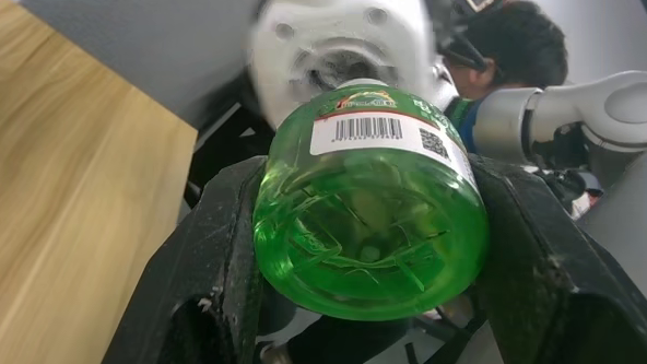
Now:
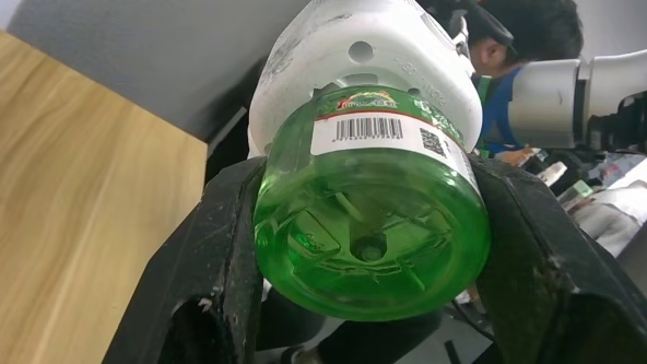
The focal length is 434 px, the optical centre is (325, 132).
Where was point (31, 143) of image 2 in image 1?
[32, 109]
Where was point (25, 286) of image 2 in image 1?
[15, 235]
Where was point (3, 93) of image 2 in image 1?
[11, 61]
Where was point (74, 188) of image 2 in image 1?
[68, 155]
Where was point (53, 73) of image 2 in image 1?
[59, 48]
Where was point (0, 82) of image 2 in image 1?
[9, 51]
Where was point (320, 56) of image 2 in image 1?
moved
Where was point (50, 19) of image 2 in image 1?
out of view
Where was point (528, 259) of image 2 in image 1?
on the gripper
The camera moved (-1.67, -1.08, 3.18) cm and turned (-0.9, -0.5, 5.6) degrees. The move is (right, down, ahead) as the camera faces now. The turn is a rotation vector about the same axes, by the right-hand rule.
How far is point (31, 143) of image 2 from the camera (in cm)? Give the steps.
Match in image 1: (32, 109)
Lens distortion: small
Corrected for the turn = (32, 109) rotated by (0.9, 0.5, -5.6) degrees = (36, 131)
Shift in y = 131 - 143 = -12 px
Pixels from centre = 131 - 132 = -1 px
Depth = (focal length · move down - pixels from centre · move ahead) / shift = (434 · (-1.08) - (-1) · 3.18) / (-12) = (-468.72 - (-3.18)) / (-12) = -465.54 / (-12) = 38.8 cm
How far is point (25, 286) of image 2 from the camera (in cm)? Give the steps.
Match in image 1: (15, 235)
Lens distortion: small
Corrected for the turn = (15, 235) rotated by (0.9, 0.5, -5.6) degrees = (33, 256)
Shift in y = 256 - 286 = -30 px
Pixels from centre = 256 - 132 = 124 px
Depth = (focal length · move down - pixels from centre · move ahead) / shift = (434 · (-1.08) - 124 · 3.18) / (-30) = (-468.72 - 394.32) / (-30) = -863.04 / (-30) = 28.8 cm
